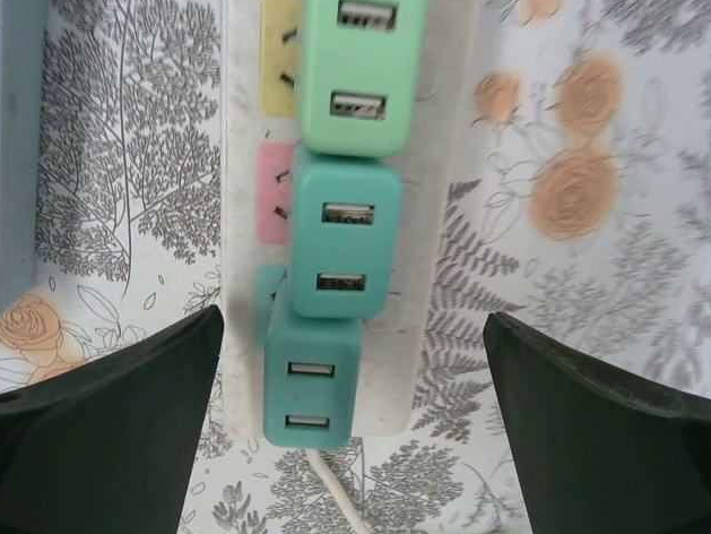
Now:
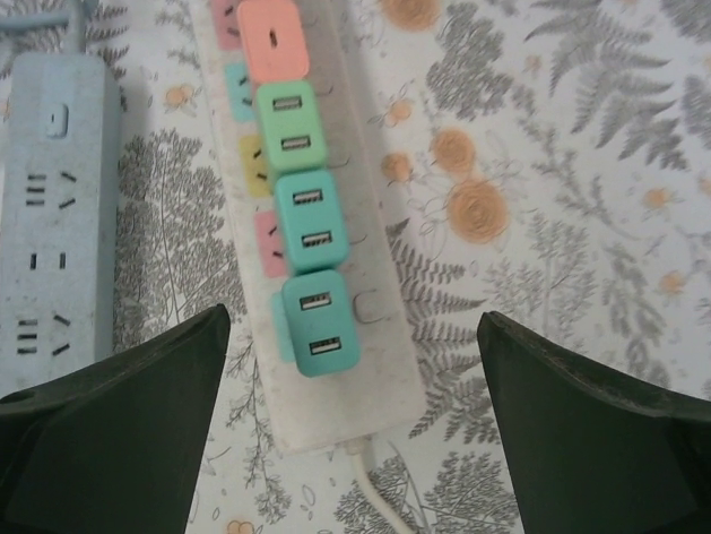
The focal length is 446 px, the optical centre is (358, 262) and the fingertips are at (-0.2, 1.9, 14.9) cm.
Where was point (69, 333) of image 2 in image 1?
out of view
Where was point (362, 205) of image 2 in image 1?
[426, 173]
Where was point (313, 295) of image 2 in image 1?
[310, 363]
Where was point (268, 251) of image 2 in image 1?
[268, 205]
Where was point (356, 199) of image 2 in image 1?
[421, 163]
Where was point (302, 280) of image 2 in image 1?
[301, 337]
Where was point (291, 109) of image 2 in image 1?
[370, 27]
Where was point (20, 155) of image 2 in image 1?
out of view
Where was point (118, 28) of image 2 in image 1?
out of view
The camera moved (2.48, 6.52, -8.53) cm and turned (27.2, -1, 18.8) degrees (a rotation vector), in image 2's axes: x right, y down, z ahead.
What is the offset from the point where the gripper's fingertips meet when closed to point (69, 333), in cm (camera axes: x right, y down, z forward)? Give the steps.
In image 1: out of view, so can't triangulate
Depth ≈ 20.6 cm
Right of the camera ≈ -13.5 cm
Down from the camera ≈ 3.3 cm
From the fingertips = (right, down, depth) - fingertips = (-13.5, 3.3, 20.6) - (-0.2, 1.9, 14.9) = (-13.3, 1.4, 5.7) cm
Would closing now pinch that exact spot? no
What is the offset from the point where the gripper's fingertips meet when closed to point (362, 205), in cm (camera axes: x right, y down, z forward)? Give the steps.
In image 1: (426, 173)
Lens distortion: small
Corrected for the turn = (426, 173) rotated by (-27.2, 1, -18.8) degrees = (437, 366)
Disparity in y = 366 - 205 = 161 px
Pixels from centre = 366 - 262 = 104 px
Depth = (focal length × move down - pixels from centre × move ahead) / disparity = (446 × 6.52 - 104 × (-8.53)) / 161 = (2907.92 - (-887.12)) / 161 = 3795.04 / 161 = 23.6 cm
Right of the camera = (x - centre x) × depth / focal length = (362 - 358) × 23.6 / 446 = 0.2 cm
Down from the camera = (y - centre y) × depth / focal length = (205 - 262) × 23.6 / 446 = -3.0 cm
From the fingertips = (right, down, depth) - fingertips = (0.2, -3.0, 23.6) - (-0.2, 1.9, 14.9) = (0.4, -4.9, 8.7) cm
Would closing now pinch that exact spot? no
